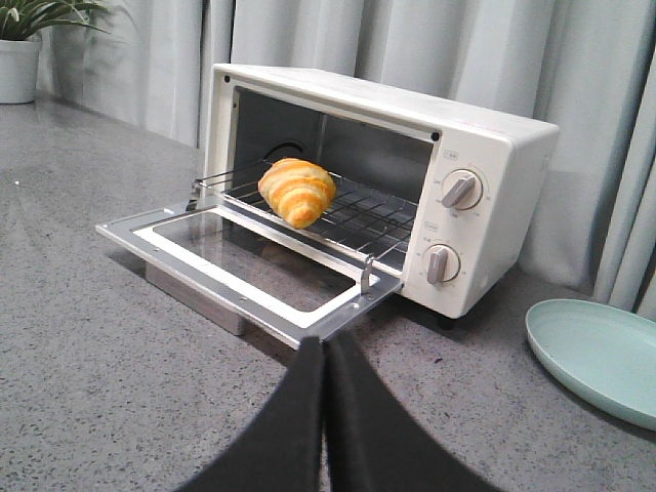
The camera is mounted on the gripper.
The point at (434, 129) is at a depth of 0.461 m.
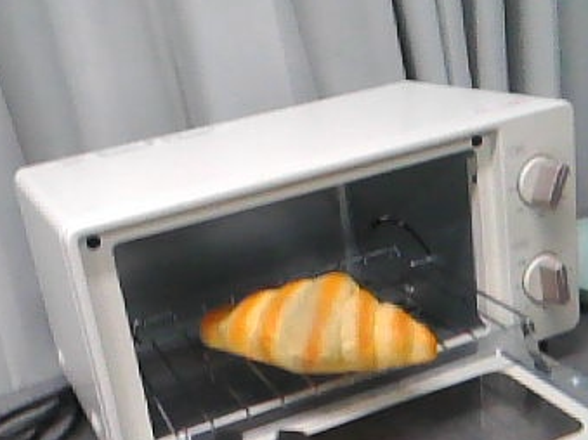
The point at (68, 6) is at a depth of 0.682 m.
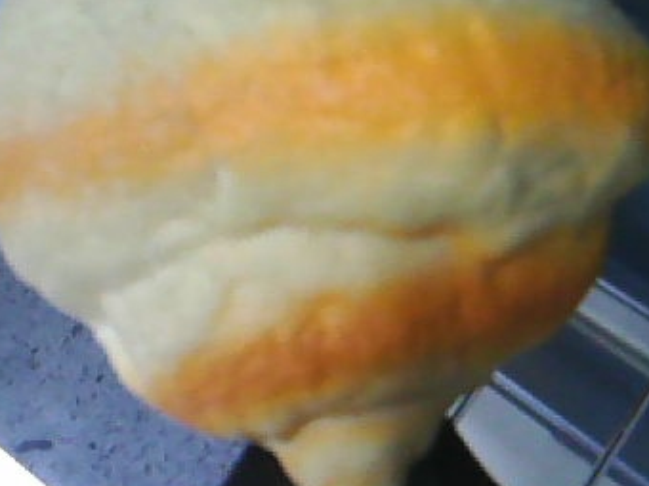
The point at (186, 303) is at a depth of 0.087 m.
